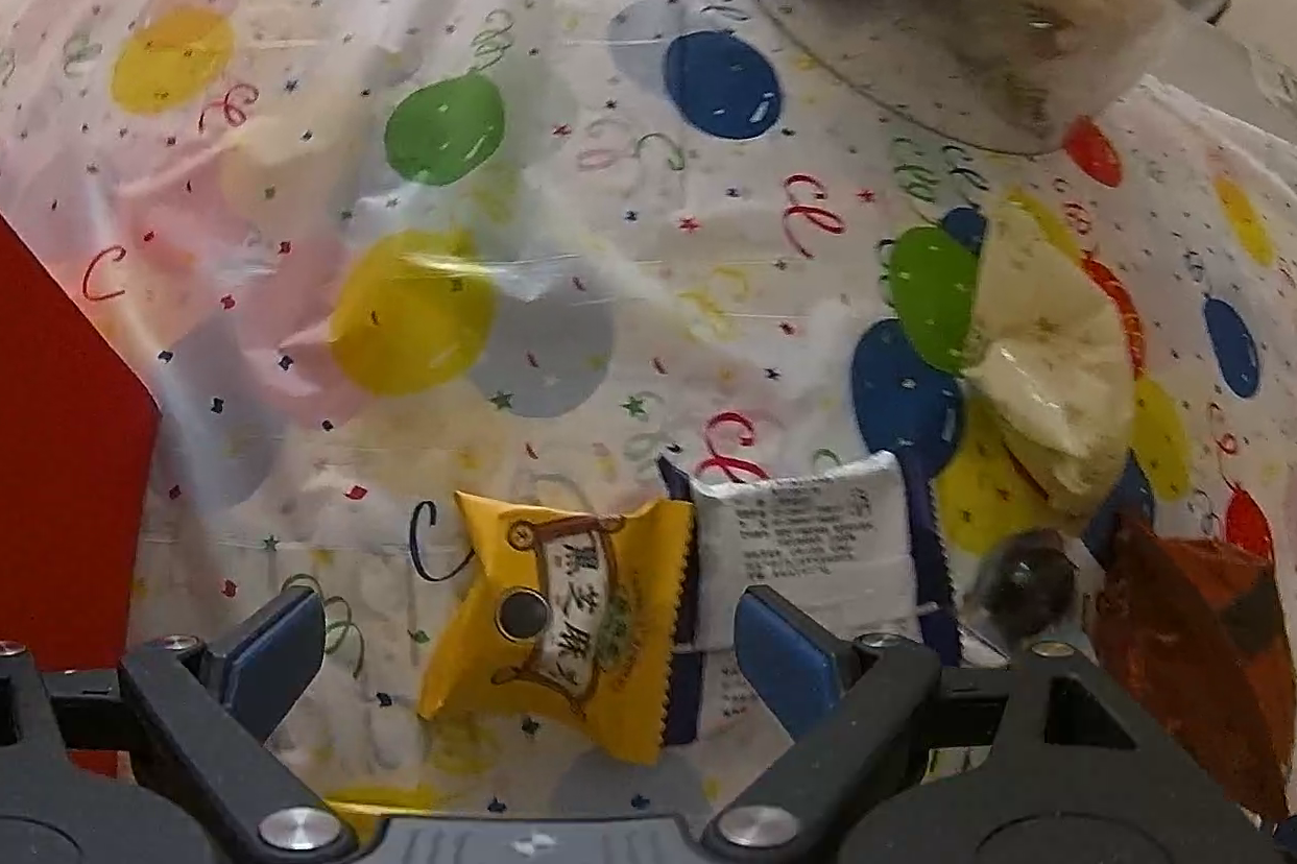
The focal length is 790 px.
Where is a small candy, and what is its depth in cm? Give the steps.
Pixel: (559, 631)
Endpoints: (465, 597), (672, 634)
Apparent size = √((672 - 465)² + (634 - 597)²) = 210 px
True size ≈ 4.4 cm
Depth = focal length · true size / apparent size = 790 · 4.4 / 210 = 16.6 cm
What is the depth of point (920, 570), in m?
0.18
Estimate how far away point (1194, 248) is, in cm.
25.0
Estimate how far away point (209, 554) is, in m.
0.17
